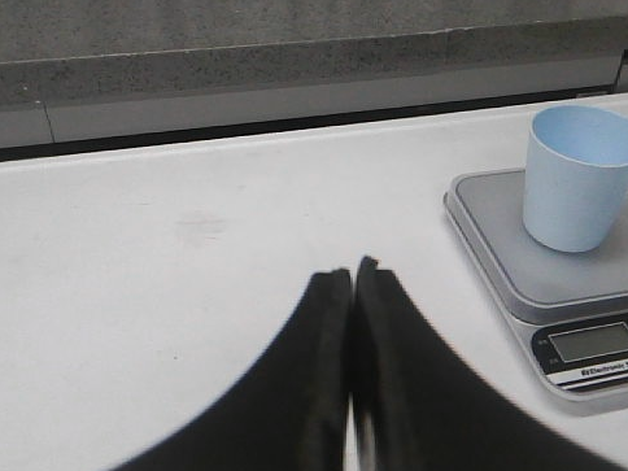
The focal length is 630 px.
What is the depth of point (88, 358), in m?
0.407
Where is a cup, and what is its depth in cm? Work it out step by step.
Location: (588, 152)
Edges: (538, 241), (604, 110)
Span in the image = √((604 - 538)² + (241 - 110)²) = 147 px
Real span ≈ 10.1 cm
Depth = focal length × real span / span in the image = 630 × 10.1 / 147 = 43.3 cm
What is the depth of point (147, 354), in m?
0.410
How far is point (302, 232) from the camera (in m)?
0.511
